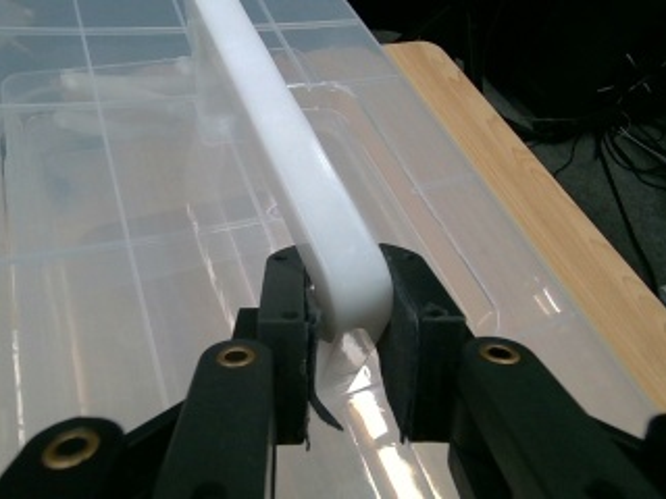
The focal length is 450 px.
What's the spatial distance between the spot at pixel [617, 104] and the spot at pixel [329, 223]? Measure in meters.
1.82 m
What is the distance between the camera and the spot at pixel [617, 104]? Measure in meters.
1.57 m
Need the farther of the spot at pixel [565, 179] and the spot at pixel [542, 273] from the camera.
the spot at pixel [565, 179]
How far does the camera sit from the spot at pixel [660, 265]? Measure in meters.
1.36 m
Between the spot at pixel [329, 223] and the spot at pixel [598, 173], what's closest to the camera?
the spot at pixel [329, 223]
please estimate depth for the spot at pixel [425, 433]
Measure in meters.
0.08 m
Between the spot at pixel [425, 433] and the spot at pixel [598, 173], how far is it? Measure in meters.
1.73 m
